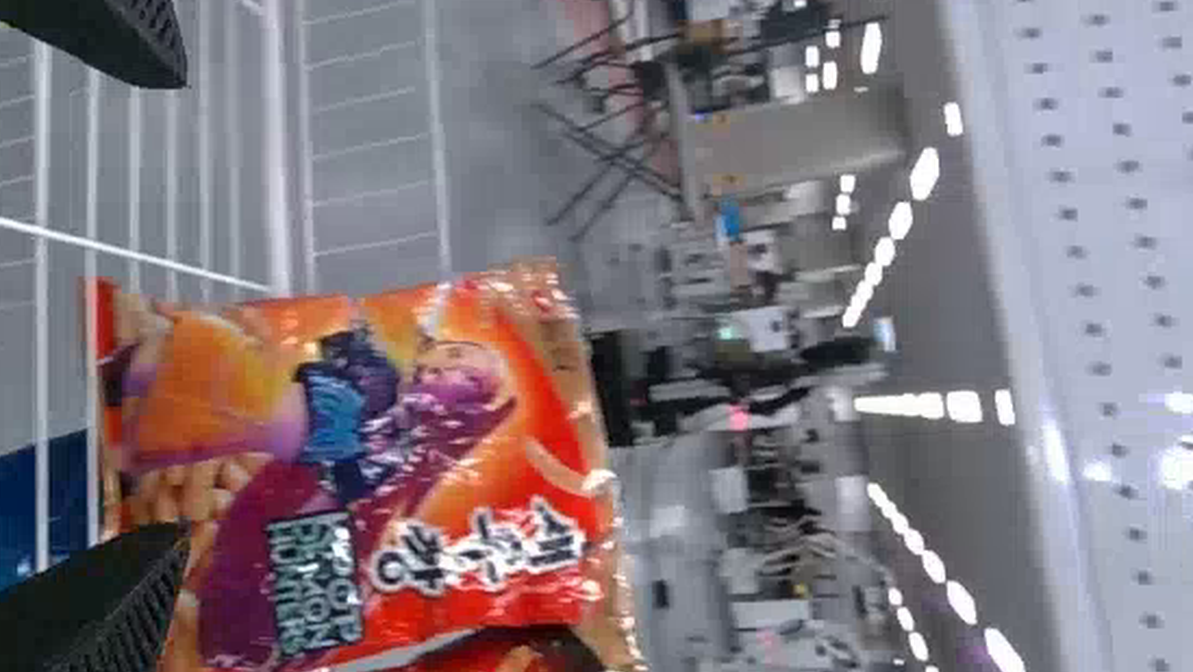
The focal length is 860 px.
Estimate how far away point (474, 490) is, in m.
0.348
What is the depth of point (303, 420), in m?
0.334
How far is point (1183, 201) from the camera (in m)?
0.341
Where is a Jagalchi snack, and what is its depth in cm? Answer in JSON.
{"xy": [383, 470], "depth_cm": 33.8}
